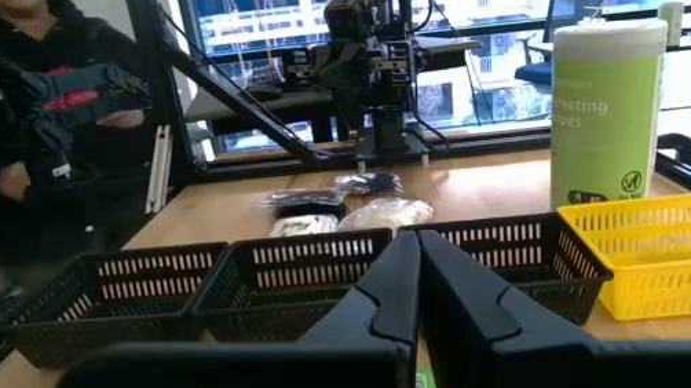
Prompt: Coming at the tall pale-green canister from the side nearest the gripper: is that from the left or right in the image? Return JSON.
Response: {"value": "left"}

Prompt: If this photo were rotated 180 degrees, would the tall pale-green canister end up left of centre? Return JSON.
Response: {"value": "yes"}

